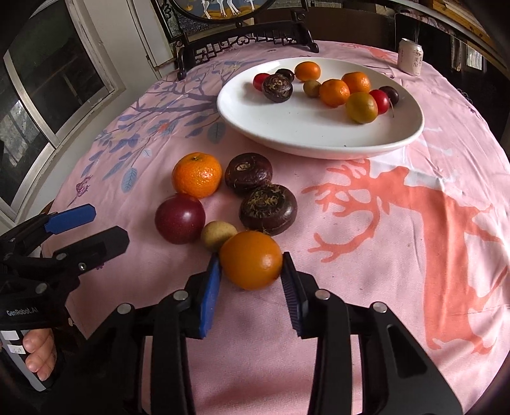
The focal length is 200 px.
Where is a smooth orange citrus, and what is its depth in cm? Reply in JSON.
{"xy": [251, 259], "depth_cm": 10.3}
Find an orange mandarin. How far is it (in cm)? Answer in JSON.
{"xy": [197, 175], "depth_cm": 15.0}
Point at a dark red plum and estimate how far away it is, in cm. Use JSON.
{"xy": [180, 219], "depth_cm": 13.0}
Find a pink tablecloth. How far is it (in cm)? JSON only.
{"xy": [367, 287], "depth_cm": 10.6}
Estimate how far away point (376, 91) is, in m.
0.166
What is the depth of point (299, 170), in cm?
16.8
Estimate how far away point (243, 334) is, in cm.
10.7
